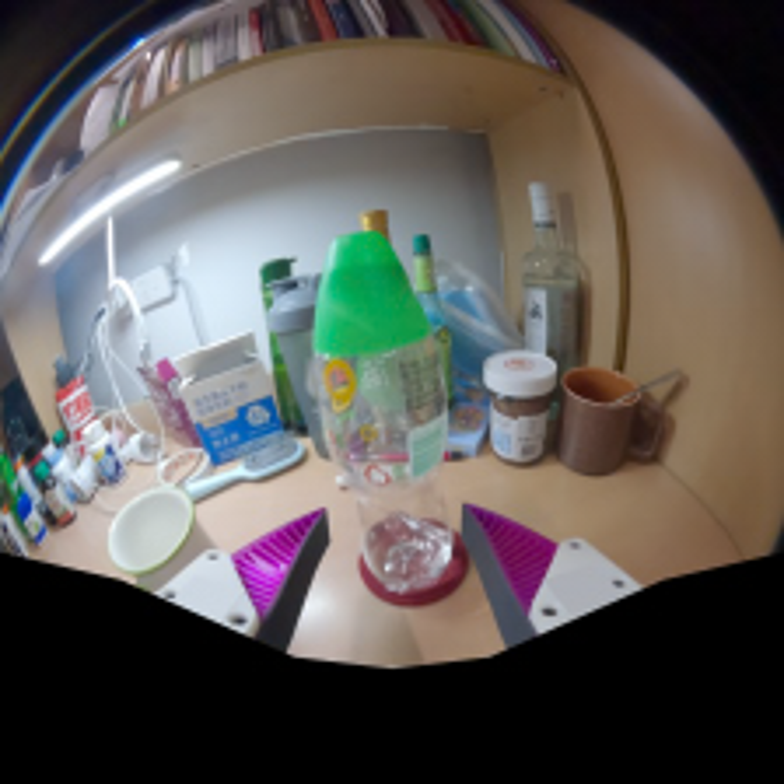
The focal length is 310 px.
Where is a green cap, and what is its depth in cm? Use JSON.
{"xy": [365, 302], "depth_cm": 12.1}
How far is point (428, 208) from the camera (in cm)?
52.5
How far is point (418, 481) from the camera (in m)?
0.149
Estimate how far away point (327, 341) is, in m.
0.129
